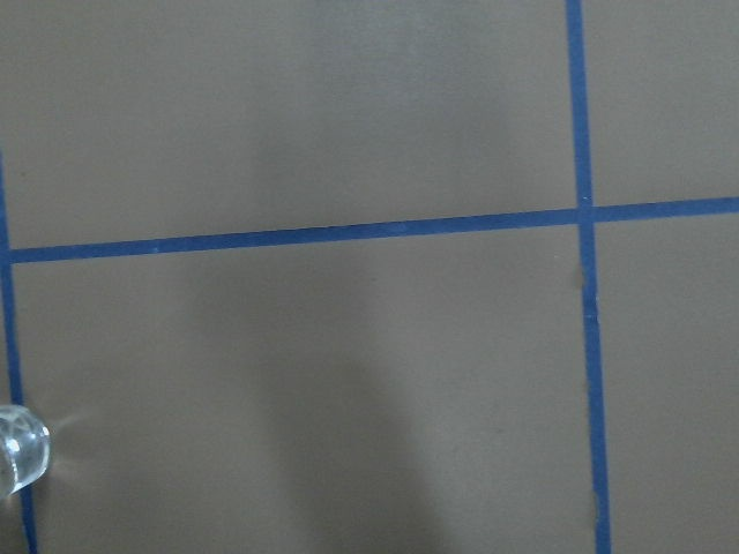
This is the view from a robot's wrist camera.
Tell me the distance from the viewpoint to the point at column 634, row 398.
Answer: About 346 millimeters from the camera.
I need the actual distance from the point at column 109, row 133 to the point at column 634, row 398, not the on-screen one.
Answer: Around 394 millimeters, point to point.
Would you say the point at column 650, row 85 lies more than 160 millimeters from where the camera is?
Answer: Yes.
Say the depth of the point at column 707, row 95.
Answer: 334 millimeters from the camera.
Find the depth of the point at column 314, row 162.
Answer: About 356 millimeters.
